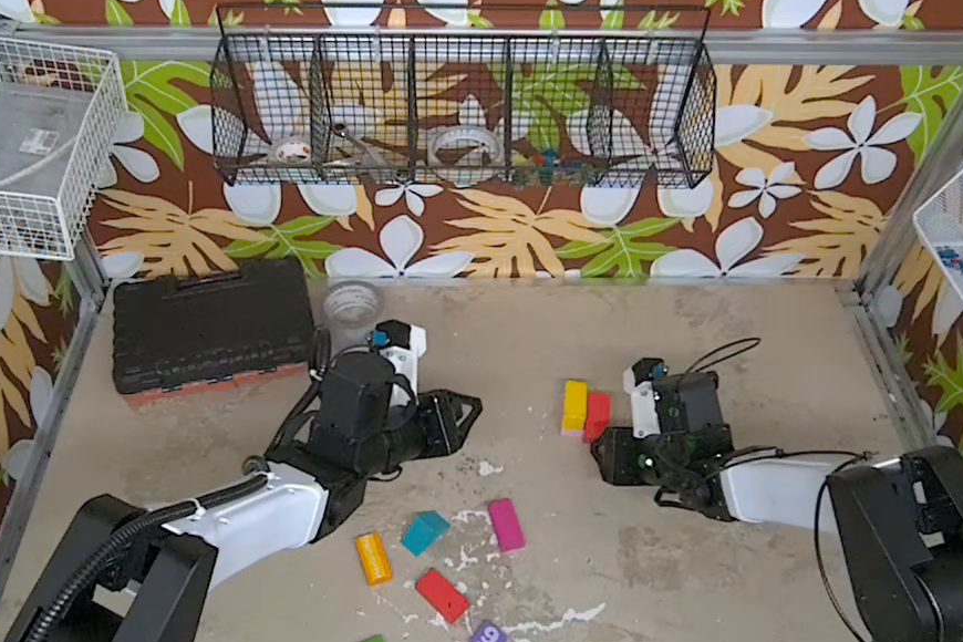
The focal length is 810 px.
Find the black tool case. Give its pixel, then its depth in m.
(198, 329), 1.120 m
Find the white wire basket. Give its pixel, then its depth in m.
(0, 145), 0.873 m
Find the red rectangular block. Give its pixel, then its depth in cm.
(431, 586), 93.1 cm
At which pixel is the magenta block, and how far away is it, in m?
(510, 537), 0.963 m
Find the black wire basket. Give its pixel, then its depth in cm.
(323, 93), 98.5 cm
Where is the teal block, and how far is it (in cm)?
(426, 527), 95.2 cm
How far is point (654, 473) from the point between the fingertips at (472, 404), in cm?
21.4
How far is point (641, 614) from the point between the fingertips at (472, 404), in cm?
30.2
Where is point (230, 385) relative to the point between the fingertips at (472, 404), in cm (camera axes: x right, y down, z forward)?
-31.6, -1.7, 17.5
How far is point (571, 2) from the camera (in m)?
0.926
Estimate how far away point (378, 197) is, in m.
1.156
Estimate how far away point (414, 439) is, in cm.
81.0
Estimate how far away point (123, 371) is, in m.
1.052
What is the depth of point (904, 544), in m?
0.530
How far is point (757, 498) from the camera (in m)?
0.701
